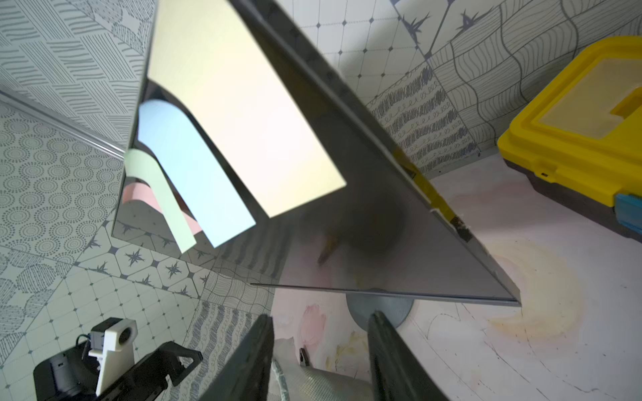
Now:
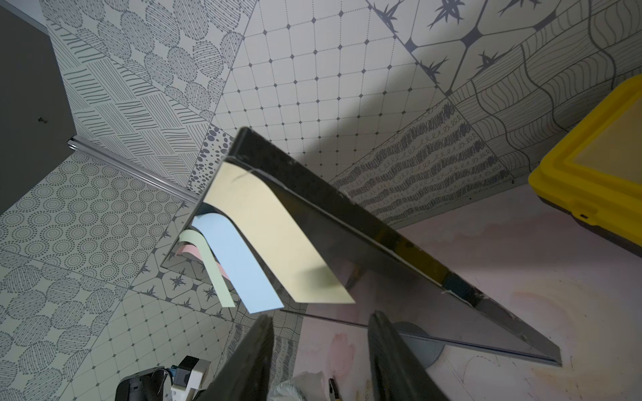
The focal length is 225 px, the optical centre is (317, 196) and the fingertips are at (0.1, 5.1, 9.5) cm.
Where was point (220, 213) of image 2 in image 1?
[172, 101]
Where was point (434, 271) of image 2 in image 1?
[424, 188]
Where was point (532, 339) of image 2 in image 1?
[501, 276]
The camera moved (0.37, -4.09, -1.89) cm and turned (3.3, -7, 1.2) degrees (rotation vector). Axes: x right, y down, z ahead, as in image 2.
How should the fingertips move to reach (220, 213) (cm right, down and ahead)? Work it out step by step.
Match in image 1: (172, 101)
Lens distortion: small
With the camera's turn undone = (172, 101) rotated by (-3.3, 7, -1.2) degrees = (209, 124)
Disparity in y = 124 - 213 = -89 px
Pixels from centre = 124 - 196 = -72 px
Depth = (focal length × move down - pixels from centre × move ahead) / disparity = (225 × (-4.09) - (-72) × (-1.89)) / (-89) = (-920.25 - 136.08) / (-89) = -1056.33 / (-89) = 11.9 cm
Right of the camera = (x - centre x) × depth / focal length = (220 - 317) × 11.9 / 225 = -5.1 cm
Down from the camera = (y - centre y) × depth / focal length = (213 - 196) × 11.9 / 225 = 0.9 cm
From the fingertips = (right, down, depth) - fingertips = (-5.1, 0.9, 11.9) - (0.1, 5.1, 9.5) = (-5.2, -4.2, 2.4) cm
Between the fingers? no
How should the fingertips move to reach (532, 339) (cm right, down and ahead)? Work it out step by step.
Match in image 1: (501, 276)
Lens distortion: small, but non-square pixels can throw off triangulation
Estimated depth ≈ 20.0 cm
Right of the camera ≈ 19.1 cm
Down from the camera ≈ 11.9 cm
From the fingertips = (right, down, depth) - fingertips = (19.1, 11.9, 20.0) - (0.1, 5.1, 9.5) = (19.0, 6.8, 10.5) cm
Between the fingers? no
